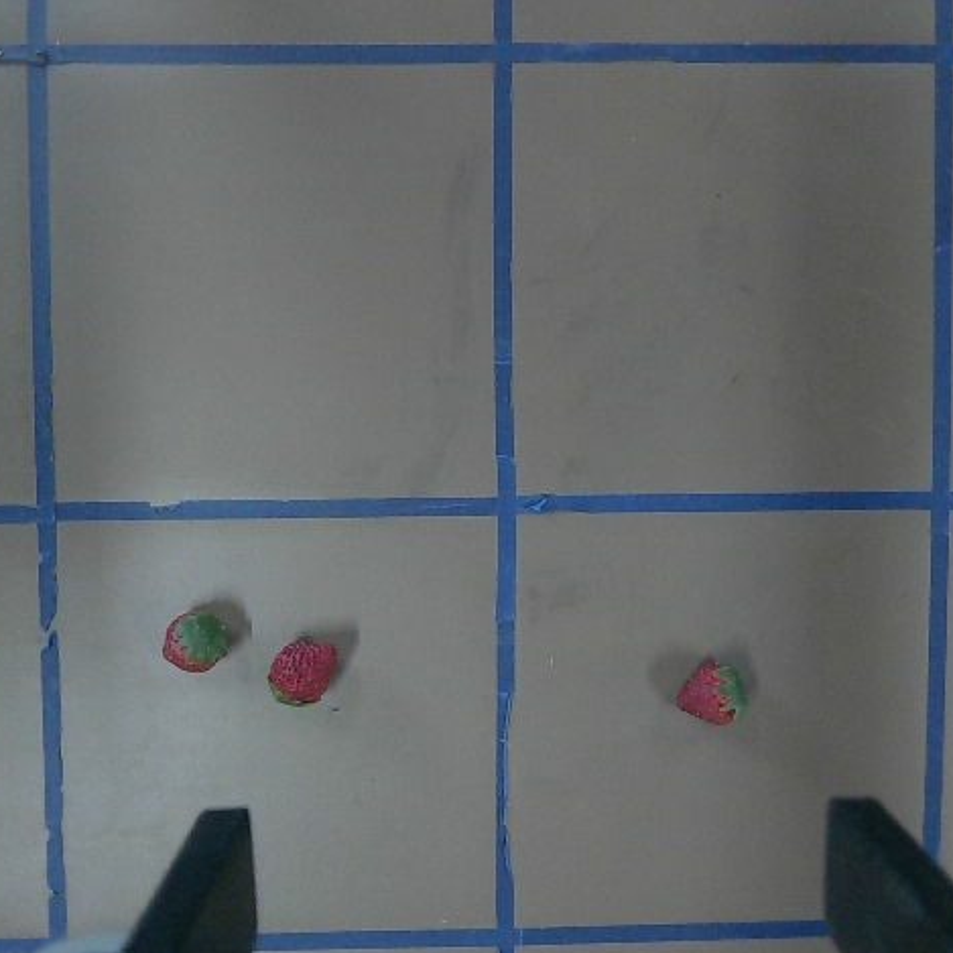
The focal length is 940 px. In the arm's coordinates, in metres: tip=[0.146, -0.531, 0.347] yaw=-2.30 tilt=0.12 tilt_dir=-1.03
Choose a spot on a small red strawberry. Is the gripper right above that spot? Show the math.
Small red strawberry: pixel (303, 667)
Going straight down, the gripper lands at: (469, 602)
Offset right in the picture ≈ -0.086 m
Offset up in the picture ≈ -0.028 m
Picture right, in the arm's axes = (cos(yaw), sin(yaw)) = (cos(-2.30), sin(-2.30)) = (-0.666, -0.746)
Picture up, in the arm's axes = (-sin(yaw), cos(yaw)) = (0.746, -0.666)
Move = offset right · picture right + offset up · picture up = -0.086 · (-0.666, -0.746) + (-0.028) · (0.746, -0.666) = (0.036, 0.083) m
Goal = tip + move = (0.146, -0.531) + (0.036, 0.083) = (0.182, -0.448) m
Distance to move = √(0.036² + 0.083²) = 0.090 m
Lined up (within 0.02 m)? 0.090 ≥ 0.02, so no
